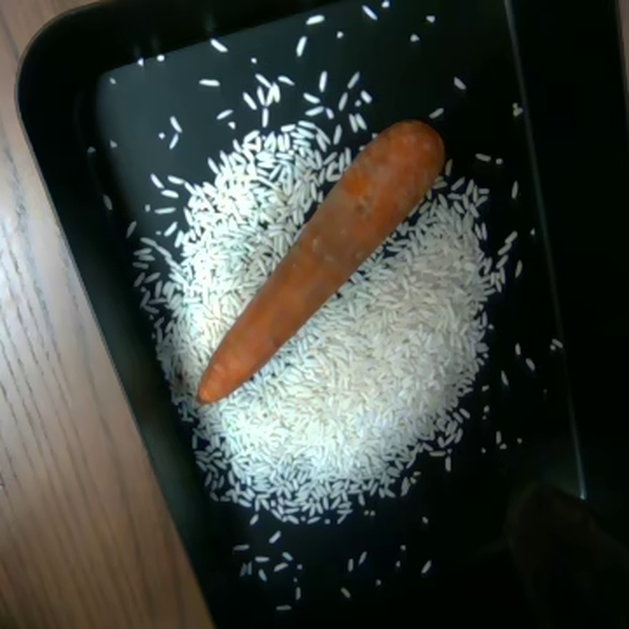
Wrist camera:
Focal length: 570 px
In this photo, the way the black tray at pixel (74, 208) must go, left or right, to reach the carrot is right.
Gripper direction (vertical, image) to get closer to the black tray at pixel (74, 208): up.
